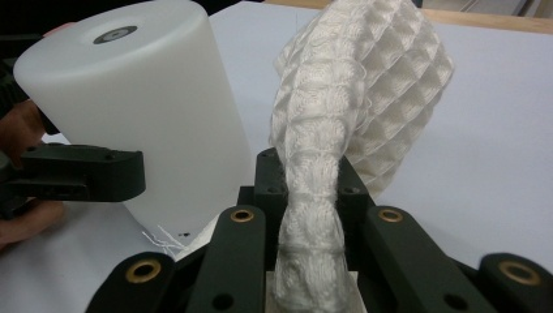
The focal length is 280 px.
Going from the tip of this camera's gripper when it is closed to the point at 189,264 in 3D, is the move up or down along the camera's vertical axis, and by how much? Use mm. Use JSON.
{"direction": "down", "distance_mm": 18}

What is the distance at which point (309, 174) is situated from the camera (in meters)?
0.079

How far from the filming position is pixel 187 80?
0.126 metres

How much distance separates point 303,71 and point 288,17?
15.96 inches

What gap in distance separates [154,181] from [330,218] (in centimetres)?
10.8

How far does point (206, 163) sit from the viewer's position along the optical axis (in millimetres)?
156

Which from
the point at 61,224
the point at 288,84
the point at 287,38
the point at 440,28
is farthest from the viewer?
the point at 287,38

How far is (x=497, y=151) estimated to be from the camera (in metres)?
0.193

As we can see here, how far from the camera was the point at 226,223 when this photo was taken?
0.224 ft

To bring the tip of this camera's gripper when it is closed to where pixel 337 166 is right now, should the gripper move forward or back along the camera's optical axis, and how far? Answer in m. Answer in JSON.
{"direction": "back", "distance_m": 0.032}

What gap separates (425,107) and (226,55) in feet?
1.045

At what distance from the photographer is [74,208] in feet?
0.743

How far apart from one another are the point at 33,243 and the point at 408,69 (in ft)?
0.881

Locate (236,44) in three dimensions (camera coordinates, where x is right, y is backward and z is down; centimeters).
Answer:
(-5.6, -40.2, -15.8)

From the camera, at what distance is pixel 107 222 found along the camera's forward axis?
0.687ft

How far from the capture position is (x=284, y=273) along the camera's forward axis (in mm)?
73

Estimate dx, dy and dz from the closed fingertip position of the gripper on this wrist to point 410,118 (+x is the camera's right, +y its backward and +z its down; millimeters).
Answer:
(46, -4, -22)

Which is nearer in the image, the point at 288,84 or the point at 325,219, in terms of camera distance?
the point at 325,219

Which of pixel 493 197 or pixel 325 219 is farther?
pixel 493 197

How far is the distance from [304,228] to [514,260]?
4.4 cm

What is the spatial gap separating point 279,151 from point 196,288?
0.174ft

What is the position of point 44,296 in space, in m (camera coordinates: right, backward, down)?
(-0.144, -0.176, 0.088)

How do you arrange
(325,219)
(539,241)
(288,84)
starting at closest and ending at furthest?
(325,219), (288,84), (539,241)

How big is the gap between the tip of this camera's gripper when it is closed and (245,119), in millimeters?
168

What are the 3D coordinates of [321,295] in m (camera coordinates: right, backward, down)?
(0.011, -0.068, 0.034)

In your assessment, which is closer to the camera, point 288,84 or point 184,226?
point 288,84

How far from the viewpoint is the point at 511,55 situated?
27.1 centimetres
